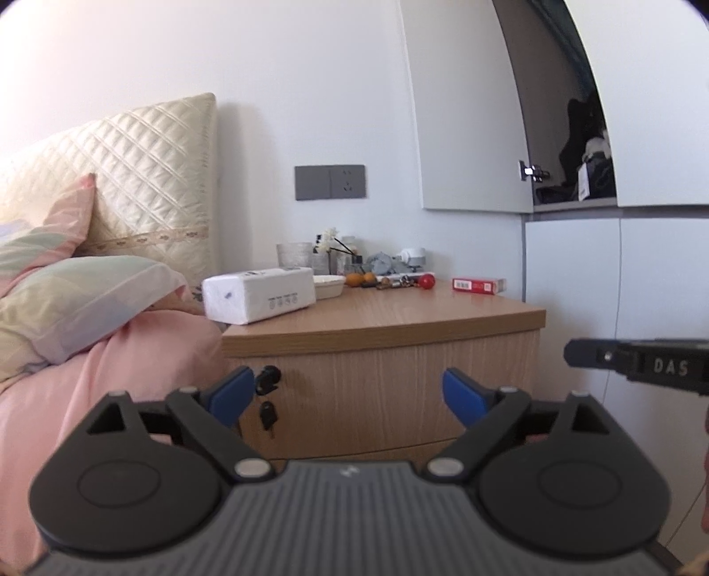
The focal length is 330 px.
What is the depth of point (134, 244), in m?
0.576
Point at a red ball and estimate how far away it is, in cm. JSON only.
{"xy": [426, 281], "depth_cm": 60.5}
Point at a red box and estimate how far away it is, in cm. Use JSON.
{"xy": [461, 285], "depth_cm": 55.9}
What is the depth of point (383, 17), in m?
0.710
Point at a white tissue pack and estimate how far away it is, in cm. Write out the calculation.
Position in the image: (244, 297)
Opposite edges: (256, 270), (262, 319)
Size in the image = √((262 - 256)² + (319 - 270)²) = 49 px
Actual size ≈ 6.0 cm
Depth = focal length × actual size / size in the image = 330 × 6.0 / 49 = 40.4 cm
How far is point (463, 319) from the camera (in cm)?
36.6
